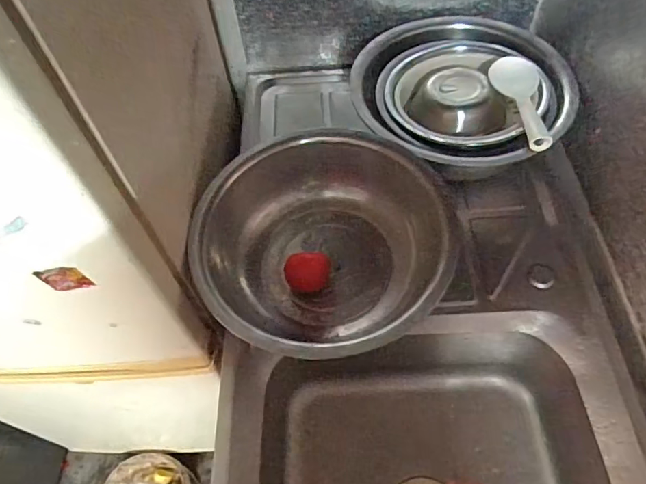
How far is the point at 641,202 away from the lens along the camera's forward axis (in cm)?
61.2

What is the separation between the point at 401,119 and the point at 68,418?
3.596 feet

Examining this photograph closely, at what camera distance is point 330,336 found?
0.653m

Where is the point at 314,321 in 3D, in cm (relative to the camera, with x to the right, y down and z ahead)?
(-1.2, 11.1, 67.6)

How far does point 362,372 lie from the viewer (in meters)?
0.792

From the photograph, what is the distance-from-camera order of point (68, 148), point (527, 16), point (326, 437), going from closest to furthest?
point (68, 148) → point (326, 437) → point (527, 16)

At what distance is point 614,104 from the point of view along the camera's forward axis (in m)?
0.667

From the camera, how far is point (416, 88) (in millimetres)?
796

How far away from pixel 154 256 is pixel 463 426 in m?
0.530

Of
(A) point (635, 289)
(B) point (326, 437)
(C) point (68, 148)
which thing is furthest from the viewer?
(B) point (326, 437)

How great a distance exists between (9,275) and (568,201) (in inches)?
31.68

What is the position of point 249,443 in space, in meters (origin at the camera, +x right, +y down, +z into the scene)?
(-0.090, 0.248, 0.598)

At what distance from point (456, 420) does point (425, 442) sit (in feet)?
0.195

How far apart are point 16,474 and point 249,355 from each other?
1.116 metres

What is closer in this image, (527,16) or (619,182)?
(619,182)

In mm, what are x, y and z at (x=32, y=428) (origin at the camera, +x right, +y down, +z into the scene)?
(-691, 443, 1157)

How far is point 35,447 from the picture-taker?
1.354m

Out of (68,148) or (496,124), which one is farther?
(496,124)

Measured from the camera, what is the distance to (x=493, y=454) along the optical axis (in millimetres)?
715

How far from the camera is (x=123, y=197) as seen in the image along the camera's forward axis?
0.451m

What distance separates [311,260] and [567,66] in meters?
0.518

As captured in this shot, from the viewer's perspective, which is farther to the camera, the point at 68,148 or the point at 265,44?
the point at 265,44

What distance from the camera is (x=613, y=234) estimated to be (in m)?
0.677
